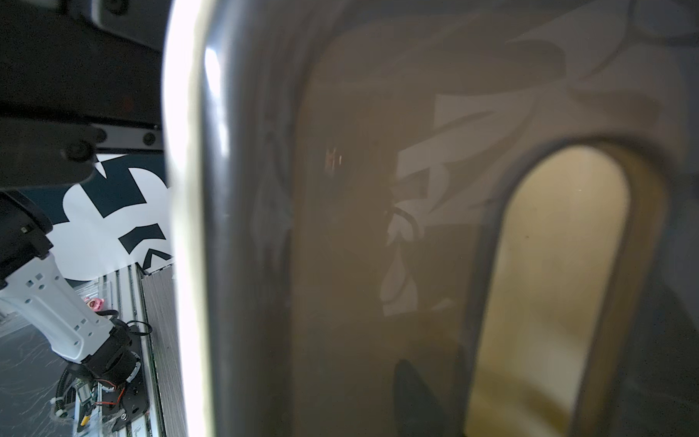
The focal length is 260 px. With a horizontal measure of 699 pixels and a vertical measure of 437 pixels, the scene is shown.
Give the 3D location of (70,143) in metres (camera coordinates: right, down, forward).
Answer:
(-0.093, -0.023, 0.080)

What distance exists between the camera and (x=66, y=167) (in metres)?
0.081

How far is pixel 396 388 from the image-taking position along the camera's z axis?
76mm

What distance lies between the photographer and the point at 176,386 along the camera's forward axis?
0.493 metres

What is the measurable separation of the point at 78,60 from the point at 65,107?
0.57 inches

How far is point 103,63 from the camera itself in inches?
3.21

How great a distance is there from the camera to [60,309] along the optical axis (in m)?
0.342

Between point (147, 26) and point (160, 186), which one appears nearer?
point (147, 26)

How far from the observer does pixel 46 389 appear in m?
0.482

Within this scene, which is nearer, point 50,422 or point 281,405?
point 281,405

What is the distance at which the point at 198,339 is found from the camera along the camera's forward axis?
0.165ft

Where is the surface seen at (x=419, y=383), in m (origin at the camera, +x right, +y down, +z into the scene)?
(0.050, 0.112, 0.190)

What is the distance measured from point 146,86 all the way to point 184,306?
90mm

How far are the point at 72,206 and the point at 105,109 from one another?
75.9 centimetres

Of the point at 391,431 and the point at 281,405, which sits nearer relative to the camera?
the point at 281,405

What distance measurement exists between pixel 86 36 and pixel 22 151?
38mm

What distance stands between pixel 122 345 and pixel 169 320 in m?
0.144

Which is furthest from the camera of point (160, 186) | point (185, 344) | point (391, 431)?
point (160, 186)

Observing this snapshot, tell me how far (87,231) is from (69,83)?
79.8 centimetres

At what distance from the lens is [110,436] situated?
1.404 ft

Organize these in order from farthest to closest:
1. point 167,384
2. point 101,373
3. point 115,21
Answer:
point 167,384, point 101,373, point 115,21

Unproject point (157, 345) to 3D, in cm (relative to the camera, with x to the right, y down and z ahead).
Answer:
(-43.7, 26.9, 55.3)

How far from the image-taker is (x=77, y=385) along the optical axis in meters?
0.439
